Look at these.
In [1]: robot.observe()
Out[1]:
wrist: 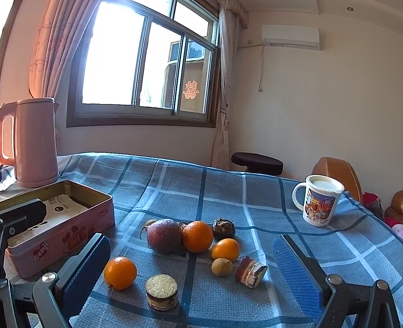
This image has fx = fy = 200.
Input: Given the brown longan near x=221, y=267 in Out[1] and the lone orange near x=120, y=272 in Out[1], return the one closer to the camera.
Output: The lone orange
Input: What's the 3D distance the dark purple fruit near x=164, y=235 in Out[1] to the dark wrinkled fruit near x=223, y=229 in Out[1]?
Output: Approximately 4.3 inches
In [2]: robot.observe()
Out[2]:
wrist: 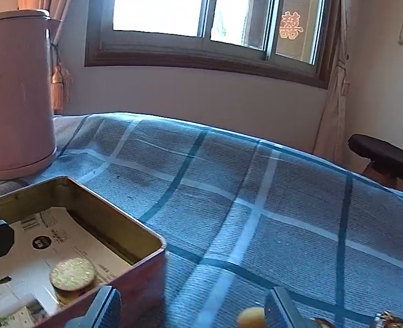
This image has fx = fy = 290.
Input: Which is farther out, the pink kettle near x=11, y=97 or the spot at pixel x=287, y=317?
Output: The pink kettle near x=11, y=97
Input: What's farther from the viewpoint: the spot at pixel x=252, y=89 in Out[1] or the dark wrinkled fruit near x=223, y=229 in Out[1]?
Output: The spot at pixel x=252, y=89 in Out[1]
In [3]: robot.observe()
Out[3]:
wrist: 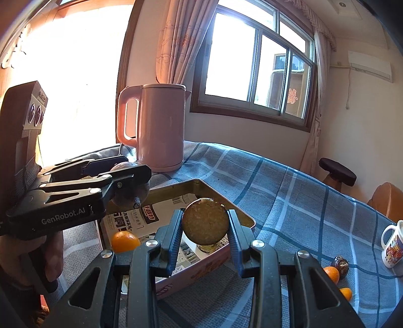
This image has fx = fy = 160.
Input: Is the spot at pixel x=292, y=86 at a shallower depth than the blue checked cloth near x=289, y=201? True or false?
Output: False
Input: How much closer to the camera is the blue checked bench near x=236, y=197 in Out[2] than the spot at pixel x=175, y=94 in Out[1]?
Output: 63.1 inches
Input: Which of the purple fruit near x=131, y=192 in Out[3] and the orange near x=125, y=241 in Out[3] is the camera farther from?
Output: The orange
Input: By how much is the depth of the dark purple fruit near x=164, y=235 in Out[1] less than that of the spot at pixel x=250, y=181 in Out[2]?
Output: 4.6 inches
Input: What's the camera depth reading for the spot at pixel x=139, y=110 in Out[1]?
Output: Approximately 62.3 inches
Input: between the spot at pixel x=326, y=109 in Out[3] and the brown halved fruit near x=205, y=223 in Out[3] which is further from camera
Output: The spot at pixel x=326, y=109 in Out[3]
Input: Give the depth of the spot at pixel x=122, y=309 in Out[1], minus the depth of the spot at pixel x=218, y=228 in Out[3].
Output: 1.9 inches
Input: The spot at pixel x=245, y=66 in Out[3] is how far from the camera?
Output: Approximately 46.4 inches
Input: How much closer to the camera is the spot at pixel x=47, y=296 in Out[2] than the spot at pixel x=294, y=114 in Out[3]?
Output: 62.7 inches
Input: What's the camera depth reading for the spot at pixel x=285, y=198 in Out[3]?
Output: Approximately 12.9 inches
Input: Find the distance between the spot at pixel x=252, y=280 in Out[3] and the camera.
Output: Approximately 6.3 inches
